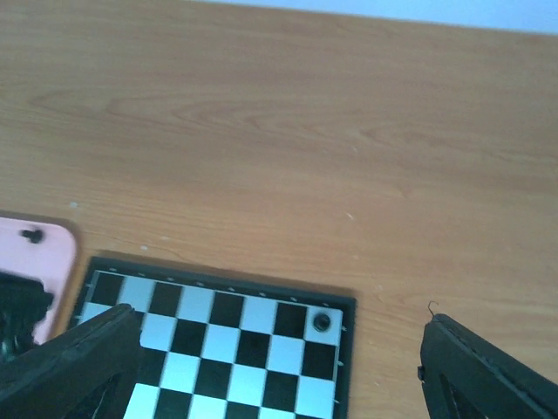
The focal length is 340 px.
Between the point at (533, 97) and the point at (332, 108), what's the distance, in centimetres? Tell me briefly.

Measured point to point, the point at (533, 97) and the point at (332, 108) are 25.7 cm apart.

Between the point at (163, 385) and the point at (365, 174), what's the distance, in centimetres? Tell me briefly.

Measured point to point, the point at (163, 385) and the point at (365, 174) are 30.6 cm apart.

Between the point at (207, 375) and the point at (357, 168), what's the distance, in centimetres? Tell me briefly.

Measured point to point, the point at (207, 375) and the point at (357, 168) are 27.4 cm apart.

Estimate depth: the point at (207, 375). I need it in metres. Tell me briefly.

The range from the camera to the point at (207, 375) is 0.318 m.

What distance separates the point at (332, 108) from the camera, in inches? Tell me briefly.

Measured from the camera, the point at (332, 108) is 17.1 in away.

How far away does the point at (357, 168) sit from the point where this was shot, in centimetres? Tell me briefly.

The point at (357, 168) sits 40.5 cm from the camera.

